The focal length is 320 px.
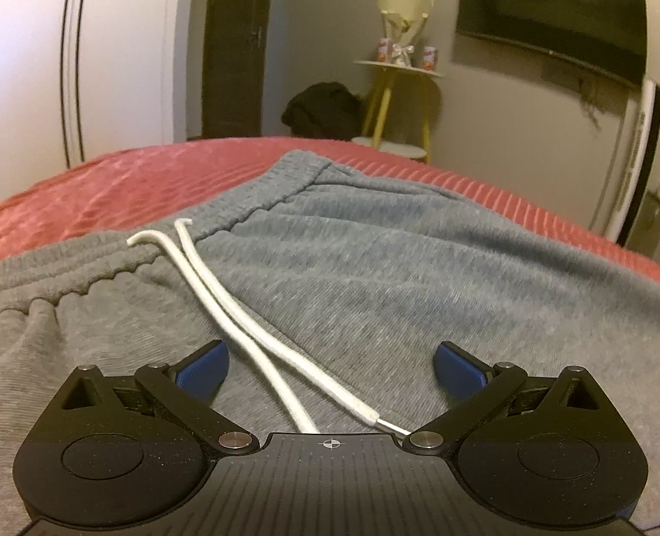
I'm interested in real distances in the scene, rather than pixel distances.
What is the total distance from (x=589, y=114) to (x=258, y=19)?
7.741 ft

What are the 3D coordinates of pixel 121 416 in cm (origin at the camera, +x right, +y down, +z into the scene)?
(-5.0, 3.6, 6.0)

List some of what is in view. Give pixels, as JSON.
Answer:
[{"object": "drawstrings", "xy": [225, 293]}, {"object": "grey pants", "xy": [373, 276]}, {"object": "red bedspread", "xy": [113, 185]}]

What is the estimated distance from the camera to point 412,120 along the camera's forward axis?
1.768 m

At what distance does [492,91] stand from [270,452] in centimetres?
196.0

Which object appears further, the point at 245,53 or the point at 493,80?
the point at 245,53

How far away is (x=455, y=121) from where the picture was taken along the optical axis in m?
1.658

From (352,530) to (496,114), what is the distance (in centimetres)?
195.0

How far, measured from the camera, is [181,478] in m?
0.047

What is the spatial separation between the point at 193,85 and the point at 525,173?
254.3cm

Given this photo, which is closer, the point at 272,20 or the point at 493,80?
the point at 493,80

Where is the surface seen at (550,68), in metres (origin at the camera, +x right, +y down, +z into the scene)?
(1.176, -1.072, 1.179)

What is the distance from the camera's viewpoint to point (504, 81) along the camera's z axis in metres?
1.382

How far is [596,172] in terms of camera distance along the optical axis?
125.0 cm

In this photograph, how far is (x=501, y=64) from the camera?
4.411ft

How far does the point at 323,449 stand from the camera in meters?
0.060

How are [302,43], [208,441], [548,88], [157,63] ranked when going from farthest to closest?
[302,43]
[548,88]
[157,63]
[208,441]

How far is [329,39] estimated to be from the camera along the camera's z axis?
1.823m
